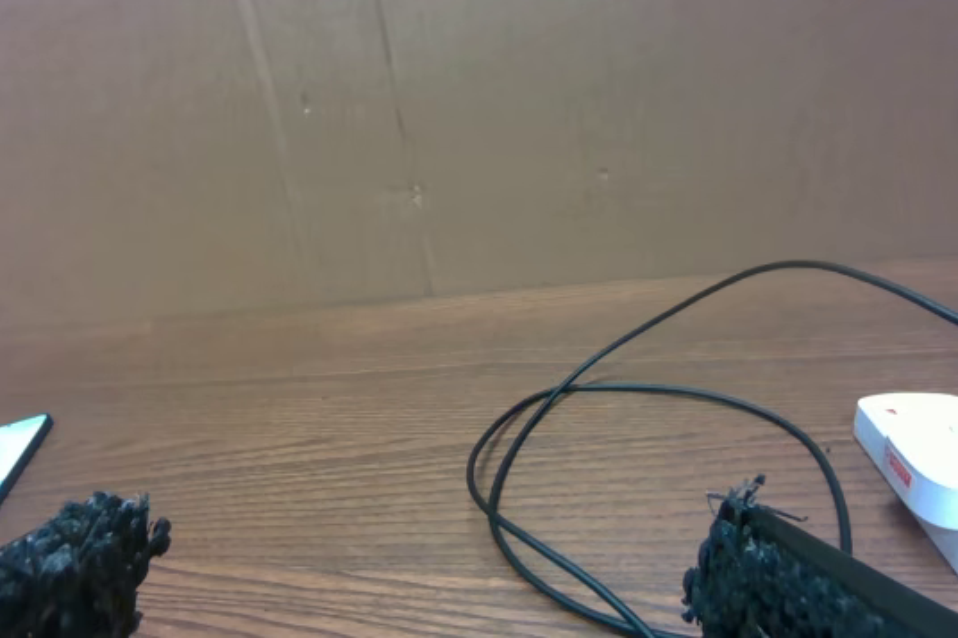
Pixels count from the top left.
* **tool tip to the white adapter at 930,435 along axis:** 6.4in
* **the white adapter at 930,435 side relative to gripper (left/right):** right
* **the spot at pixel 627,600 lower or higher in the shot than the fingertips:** lower
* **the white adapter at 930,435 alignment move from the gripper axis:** right by 9.6in and down by 4.0in
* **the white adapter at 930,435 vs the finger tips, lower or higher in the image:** higher
